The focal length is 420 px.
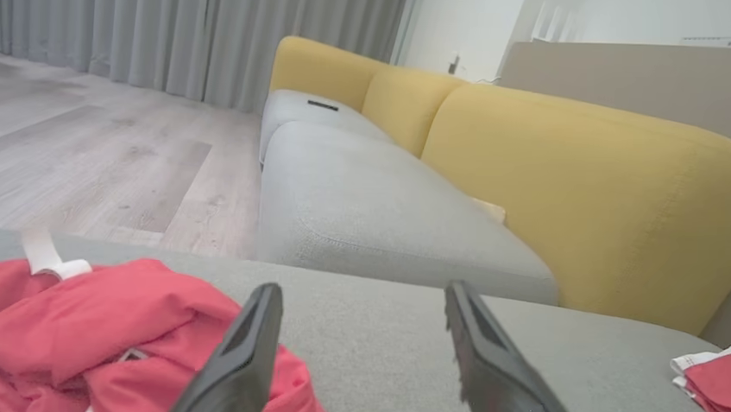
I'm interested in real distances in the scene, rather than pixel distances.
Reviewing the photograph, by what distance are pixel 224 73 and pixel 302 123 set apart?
235.2 cm

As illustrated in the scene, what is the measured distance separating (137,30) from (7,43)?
96.4cm

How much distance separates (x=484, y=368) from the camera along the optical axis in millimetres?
76

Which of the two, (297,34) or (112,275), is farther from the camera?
(297,34)

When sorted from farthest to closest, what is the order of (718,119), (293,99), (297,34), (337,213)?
(297,34) → (293,99) → (718,119) → (337,213)

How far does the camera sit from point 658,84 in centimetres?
117.5

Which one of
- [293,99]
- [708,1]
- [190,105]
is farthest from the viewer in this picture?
[190,105]

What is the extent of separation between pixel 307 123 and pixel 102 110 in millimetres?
1505

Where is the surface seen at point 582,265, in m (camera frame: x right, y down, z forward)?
(0.443, 0.122, 0.855)

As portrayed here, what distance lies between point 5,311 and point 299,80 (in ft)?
9.266

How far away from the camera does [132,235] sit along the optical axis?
118.4 centimetres

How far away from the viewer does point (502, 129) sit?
1271mm

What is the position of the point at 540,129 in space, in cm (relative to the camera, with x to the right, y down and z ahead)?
(44.9, -19.2, 111.3)

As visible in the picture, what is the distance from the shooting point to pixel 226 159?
2187 millimetres

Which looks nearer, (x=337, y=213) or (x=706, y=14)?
(x=337, y=213)

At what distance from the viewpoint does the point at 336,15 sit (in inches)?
143.90

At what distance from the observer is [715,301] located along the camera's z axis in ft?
2.732

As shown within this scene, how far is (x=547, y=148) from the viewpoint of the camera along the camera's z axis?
41.66 inches

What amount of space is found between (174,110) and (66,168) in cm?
152.6

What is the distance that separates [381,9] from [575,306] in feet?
11.188

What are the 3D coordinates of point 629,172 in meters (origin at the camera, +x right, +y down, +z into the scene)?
(0.504, -0.064, 0.814)

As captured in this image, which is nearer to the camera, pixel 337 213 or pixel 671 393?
pixel 671 393

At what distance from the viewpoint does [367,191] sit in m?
0.901
